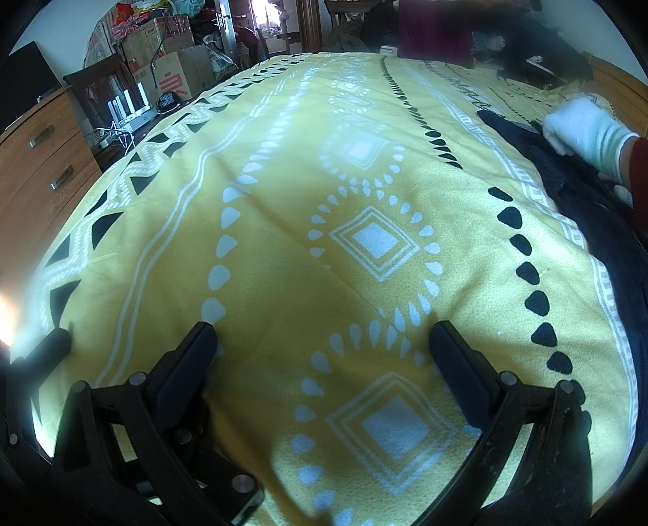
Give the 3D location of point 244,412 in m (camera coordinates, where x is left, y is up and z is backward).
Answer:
(0.036, -0.074, -0.098)

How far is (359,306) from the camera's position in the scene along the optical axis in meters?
0.130

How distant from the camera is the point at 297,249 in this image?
15.5cm

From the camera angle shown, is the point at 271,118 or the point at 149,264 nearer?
the point at 149,264

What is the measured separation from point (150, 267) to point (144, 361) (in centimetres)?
7.2

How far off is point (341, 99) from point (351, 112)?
0.072m

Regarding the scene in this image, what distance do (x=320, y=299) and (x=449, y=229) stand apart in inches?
4.13

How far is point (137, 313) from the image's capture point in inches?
5.11

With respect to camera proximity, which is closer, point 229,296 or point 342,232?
point 229,296

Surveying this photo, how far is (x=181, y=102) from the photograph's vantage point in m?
1.041

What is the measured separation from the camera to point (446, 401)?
3.69 inches

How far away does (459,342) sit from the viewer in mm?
89

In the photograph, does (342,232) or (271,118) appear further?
(271,118)

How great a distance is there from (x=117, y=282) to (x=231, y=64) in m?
2.009

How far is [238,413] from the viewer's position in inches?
3.83

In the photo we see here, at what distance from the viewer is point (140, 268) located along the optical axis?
153mm

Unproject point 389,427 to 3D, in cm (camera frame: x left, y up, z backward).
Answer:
(-3.1, -7.7, -8.9)

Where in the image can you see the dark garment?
(595,211)
